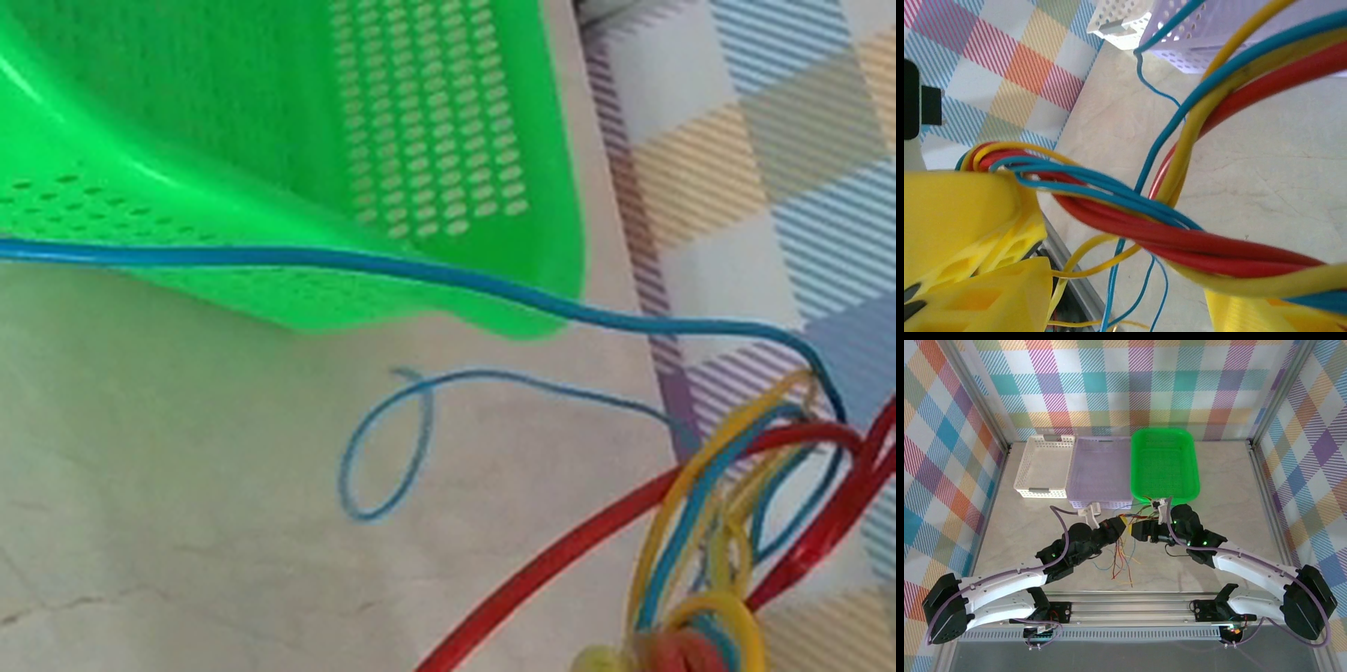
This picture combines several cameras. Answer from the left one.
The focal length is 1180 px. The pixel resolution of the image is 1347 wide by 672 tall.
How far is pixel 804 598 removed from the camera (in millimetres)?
713

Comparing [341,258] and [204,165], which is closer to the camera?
[204,165]

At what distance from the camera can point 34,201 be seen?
12.31 inches

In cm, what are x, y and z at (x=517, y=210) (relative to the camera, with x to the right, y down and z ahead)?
(2.7, -4.6, 43.7)

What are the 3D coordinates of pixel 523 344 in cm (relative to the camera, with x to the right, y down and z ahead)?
(3.9, 0.5, 58.4)

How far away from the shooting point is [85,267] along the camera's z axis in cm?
36.9

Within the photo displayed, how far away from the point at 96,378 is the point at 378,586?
12.9cm

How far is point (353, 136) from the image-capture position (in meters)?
0.482

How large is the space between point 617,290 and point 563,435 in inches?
5.92

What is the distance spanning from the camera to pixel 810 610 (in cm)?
70.9

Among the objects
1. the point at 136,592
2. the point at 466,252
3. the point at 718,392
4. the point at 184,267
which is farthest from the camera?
the point at 718,392

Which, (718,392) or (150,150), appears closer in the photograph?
(150,150)

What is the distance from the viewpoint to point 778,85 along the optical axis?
0.803 m

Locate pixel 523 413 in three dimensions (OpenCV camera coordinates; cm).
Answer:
(3.7, 3.7, 56.0)

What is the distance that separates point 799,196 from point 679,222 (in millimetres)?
89

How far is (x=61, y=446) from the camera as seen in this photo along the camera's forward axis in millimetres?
339

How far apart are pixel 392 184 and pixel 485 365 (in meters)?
0.115

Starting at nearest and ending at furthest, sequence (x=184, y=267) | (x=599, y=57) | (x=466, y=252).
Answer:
(x=184, y=267) → (x=466, y=252) → (x=599, y=57)

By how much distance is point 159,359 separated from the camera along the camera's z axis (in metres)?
0.381

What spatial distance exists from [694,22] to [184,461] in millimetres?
609

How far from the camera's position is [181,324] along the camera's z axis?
1.292ft

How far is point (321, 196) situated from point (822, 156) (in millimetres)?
432

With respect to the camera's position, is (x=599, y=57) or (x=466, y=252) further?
(x=599, y=57)
